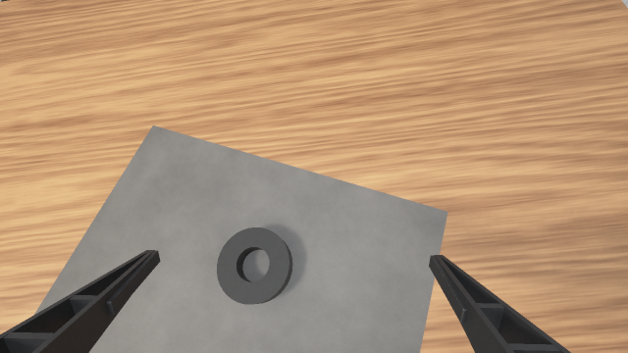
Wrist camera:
Q: Measure how far point (270, 312) and point (299, 351) are from each other.
(A) 43 millimeters
(B) 435 millimeters
(C) 201 millimeters
(D) 93 millimeters
A: (A)
Q: What is the Euclidean distance between point (461, 134) and point (519, 110)?
(A) 129 millimeters
(B) 74 millimeters
(C) 43 millimeters
A: (B)
Q: Estimate the distance between the camera and point (461, 134).
(A) 324 millimeters
(B) 201 millimeters
A: (A)
Q: Is point (223, 259) located more distant from the camera compared to point (422, 102)?
(A) No
(B) Yes
A: (A)
Q: Where along the depth axis is point (299, 351), counting from the camera?
(A) 137 millimeters
(B) 72 millimeters
(C) 259 millimeters
(D) 490 millimeters
A: (C)
Q: Find the depth of point (270, 312).
(A) 273 millimeters
(B) 526 millimeters
A: (A)
Q: Quick one: depth of point (519, 110)?
(A) 52 millimeters
(B) 329 millimeters
(C) 96 millimeters
(D) 178 millimeters
A: (B)
Q: distance camera point (490, 154)
(A) 153 millimeters
(B) 312 millimeters
(C) 75 millimeters
(D) 37 millimeters
A: (B)
